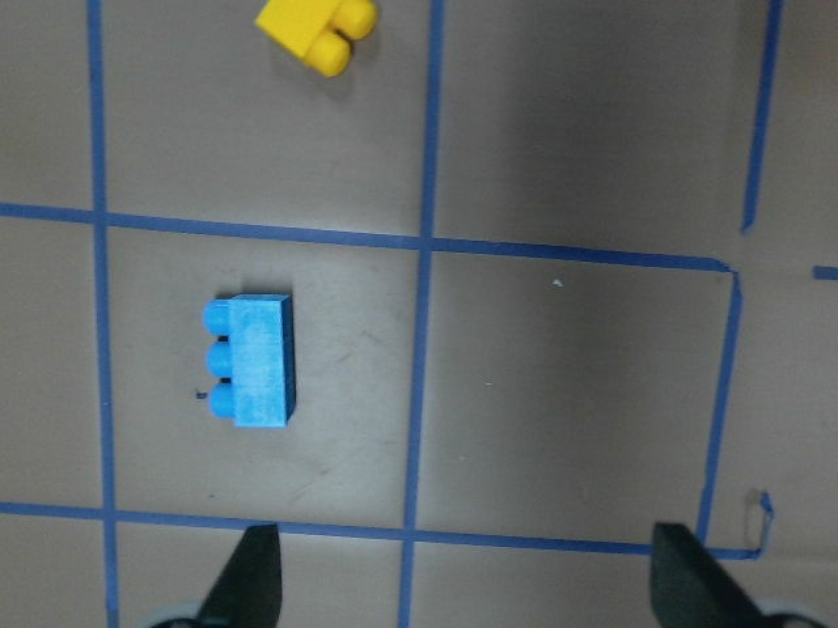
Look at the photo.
<question>What's the left-right, up-down, front-back correction to get the jaws on the yellow brick located at (321, 26)?
(1) left by 8 cm / up by 22 cm / forward by 26 cm
(2) left by 8 cm / down by 22 cm / forward by 26 cm
(3) right by 8 cm / up by 22 cm / forward by 26 cm
(4) right by 8 cm / down by 22 cm / forward by 26 cm</question>
<answer>1</answer>
<question>How far in the gripper's pointing direction does the blue brick located at (255, 360) lie beyond the fingertips?
(1) 27 cm
(2) 53 cm</question>
<answer>1</answer>
<question>What lateral offset separates the blue brick located at (255, 360) from the gripper's fingertips?
(1) left by 13 cm
(2) right by 13 cm</question>
<answer>1</answer>
